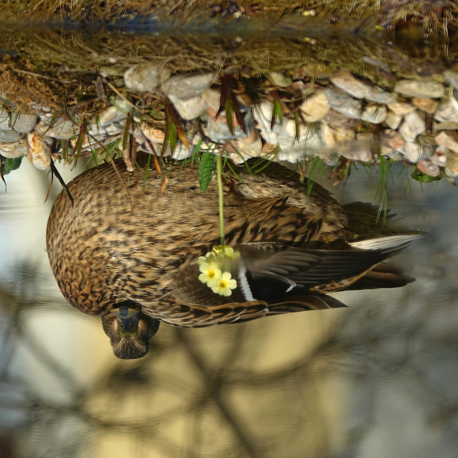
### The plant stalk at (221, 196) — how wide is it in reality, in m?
0.005

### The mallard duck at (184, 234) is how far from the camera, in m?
0.570

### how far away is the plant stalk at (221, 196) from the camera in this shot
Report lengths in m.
0.568

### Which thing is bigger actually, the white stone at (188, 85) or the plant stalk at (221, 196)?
plant stalk

